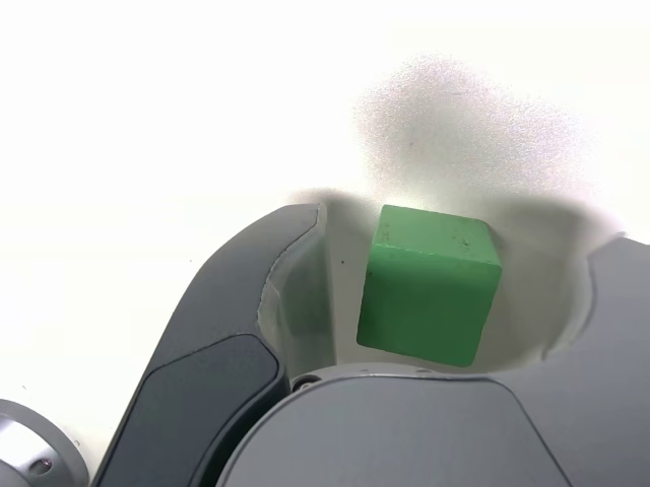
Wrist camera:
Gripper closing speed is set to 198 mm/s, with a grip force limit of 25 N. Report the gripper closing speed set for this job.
198 mm/s
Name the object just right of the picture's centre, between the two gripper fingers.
A green cube
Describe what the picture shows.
A green block sits on a white surface between the dark grey fingers of a gripper.
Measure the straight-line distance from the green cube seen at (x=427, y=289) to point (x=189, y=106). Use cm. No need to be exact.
12
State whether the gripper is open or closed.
The gripper is open.
